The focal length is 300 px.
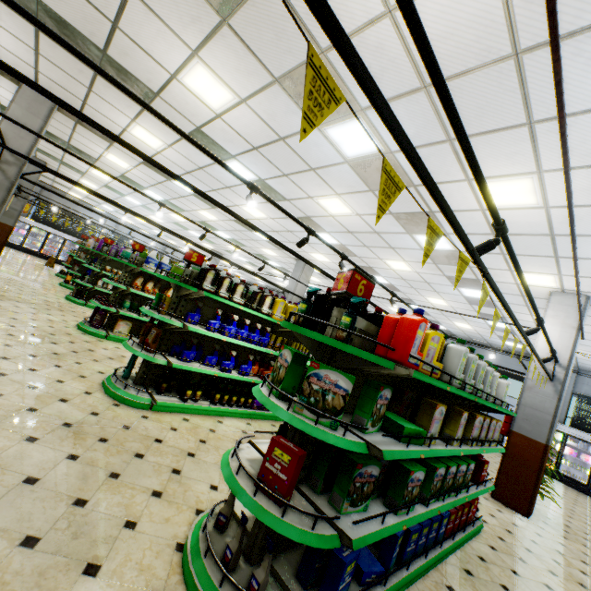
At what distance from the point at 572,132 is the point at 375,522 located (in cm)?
441

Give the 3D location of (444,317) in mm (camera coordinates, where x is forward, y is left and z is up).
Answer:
(14023, -7077, -1030)

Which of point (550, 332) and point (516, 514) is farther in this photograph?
point (550, 332)

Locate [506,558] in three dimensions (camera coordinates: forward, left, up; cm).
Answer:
(413, -295, -367)

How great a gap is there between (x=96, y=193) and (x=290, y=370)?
5.61 meters

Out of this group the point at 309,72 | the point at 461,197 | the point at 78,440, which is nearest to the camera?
the point at 309,72

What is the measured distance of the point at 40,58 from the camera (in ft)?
19.1

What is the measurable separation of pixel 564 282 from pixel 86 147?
14.2 m

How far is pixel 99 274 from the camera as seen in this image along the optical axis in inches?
418

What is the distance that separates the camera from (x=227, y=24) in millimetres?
3570

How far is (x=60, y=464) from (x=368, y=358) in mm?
2901

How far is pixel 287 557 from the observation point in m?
2.41

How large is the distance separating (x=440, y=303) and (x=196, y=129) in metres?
10.5

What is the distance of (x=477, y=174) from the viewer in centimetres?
203

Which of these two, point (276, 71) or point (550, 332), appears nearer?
point (276, 71)

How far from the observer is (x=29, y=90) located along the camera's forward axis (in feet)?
22.8

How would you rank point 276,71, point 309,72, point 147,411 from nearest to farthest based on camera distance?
point 309,72 < point 276,71 < point 147,411

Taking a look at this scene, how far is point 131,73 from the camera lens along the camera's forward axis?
518 cm

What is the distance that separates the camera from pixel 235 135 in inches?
229

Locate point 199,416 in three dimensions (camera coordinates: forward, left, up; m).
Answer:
(4.84, 1.57, -1.99)

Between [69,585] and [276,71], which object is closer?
[69,585]

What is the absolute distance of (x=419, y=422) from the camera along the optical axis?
9.03ft

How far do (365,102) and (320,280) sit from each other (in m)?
12.9
